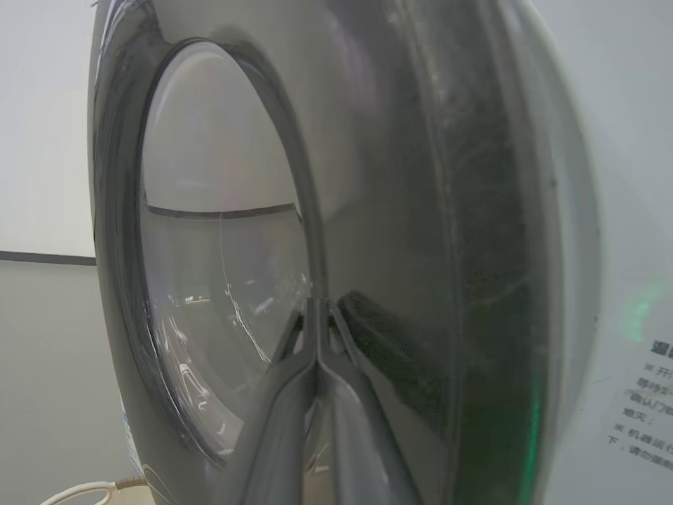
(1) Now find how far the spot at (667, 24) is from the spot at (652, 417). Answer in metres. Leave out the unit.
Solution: 0.118
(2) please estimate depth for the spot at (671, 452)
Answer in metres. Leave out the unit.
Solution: 0.112
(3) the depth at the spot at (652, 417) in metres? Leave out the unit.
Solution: 0.114
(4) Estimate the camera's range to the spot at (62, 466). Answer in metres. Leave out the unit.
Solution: 0.514
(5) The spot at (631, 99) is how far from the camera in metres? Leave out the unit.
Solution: 0.107
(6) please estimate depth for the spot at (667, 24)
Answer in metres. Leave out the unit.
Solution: 0.099
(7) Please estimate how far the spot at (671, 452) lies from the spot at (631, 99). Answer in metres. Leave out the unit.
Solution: 0.110
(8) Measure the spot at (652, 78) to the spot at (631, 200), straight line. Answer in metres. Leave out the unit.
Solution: 0.035
